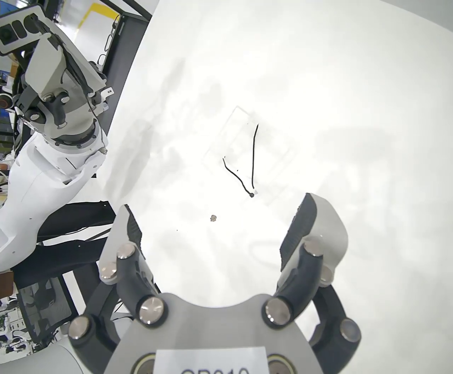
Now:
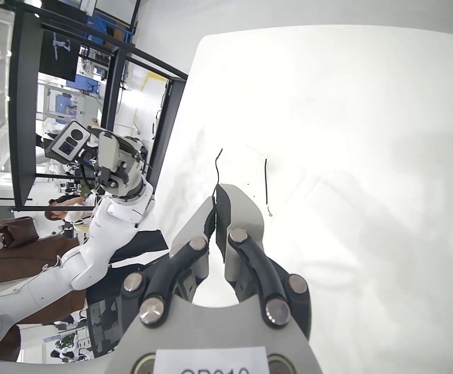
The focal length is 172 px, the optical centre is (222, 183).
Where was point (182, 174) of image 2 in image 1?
[141, 136]
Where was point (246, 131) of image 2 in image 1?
[233, 92]
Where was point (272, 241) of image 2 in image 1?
[254, 217]
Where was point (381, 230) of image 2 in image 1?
[370, 210]
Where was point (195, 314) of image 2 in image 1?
on the gripper
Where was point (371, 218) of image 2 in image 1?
[362, 199]
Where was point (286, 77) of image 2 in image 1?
[292, 34]
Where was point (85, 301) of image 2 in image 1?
[13, 285]
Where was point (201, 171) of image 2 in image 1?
[169, 135]
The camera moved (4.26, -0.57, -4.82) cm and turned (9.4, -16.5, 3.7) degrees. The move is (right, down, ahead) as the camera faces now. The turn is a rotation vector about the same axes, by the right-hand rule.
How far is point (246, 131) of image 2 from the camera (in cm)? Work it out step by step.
Match in image 1: (233, 92)
Lens distortion: small
Corrected for the turn = (233, 92) rotated by (-9.4, 16.5, -3.7) degrees = (277, 120)
Parallax in x = 277 − 246 = 31 px
Pixels from centre = 277 − 222 = 55 px
Depth = (focal length × move right − pixels from centre × move ahead) / parallax = (172 × 4.26 − 55 × (-4.82)) / 31 = (732.72 − (-265.1)) / 31 = 997.82 / 31 = 32.2 cm
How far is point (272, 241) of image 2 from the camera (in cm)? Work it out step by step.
Match in image 1: (254, 217)
Lens distortion: small
Corrected for the turn = (254, 217) rotated by (-9.4, 16.5, -3.7) degrees = (317, 249)
Parallax in x = 317 − 272 = 45 px
Pixels from centre = 317 − 222 = 95 px
Depth = (focal length × move right − pixels from centre × move ahead) / parallax = (172 × 4.26 − 95 × (-4.82)) / 45 = (732.72 − (-457.9)) / 45 = 1190.62 / 45 = 26.5 cm
